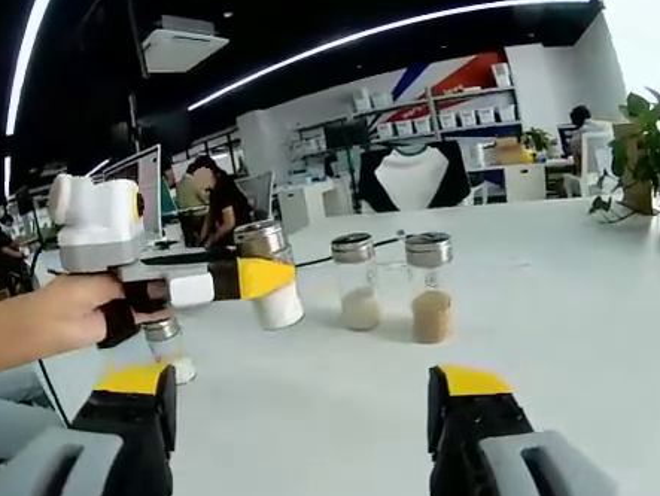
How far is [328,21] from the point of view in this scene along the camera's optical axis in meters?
3.145

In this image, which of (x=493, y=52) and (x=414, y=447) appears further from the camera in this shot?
(x=493, y=52)

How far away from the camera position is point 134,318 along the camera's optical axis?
21.7 centimetres

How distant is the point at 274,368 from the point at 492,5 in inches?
154.91

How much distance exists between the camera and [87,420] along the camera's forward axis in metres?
0.058

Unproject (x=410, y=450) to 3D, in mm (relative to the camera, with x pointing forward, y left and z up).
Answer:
(207, -67, -161)

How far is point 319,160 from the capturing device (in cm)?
544.9

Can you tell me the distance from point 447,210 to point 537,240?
0.468 metres

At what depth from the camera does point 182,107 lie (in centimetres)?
181.8

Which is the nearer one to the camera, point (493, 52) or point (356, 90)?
point (493, 52)

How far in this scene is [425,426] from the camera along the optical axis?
0.751 feet

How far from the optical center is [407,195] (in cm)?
124.3

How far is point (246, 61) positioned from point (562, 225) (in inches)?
174.68

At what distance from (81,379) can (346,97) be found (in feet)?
18.261

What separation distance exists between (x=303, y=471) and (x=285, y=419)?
68mm

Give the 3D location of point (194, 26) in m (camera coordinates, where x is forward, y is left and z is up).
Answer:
(2.264, 1.269, 2.141)

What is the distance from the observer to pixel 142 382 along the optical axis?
0.282ft

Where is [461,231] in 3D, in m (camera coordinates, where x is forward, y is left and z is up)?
(0.773, -0.344, 0.039)

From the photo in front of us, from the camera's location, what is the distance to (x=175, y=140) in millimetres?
1800

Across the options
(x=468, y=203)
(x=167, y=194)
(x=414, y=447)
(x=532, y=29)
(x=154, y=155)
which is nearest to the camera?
(x=414, y=447)

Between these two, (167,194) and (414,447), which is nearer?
(414,447)

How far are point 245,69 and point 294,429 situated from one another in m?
4.772

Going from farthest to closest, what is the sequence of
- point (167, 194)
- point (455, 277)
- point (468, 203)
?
1. point (167, 194)
2. point (468, 203)
3. point (455, 277)
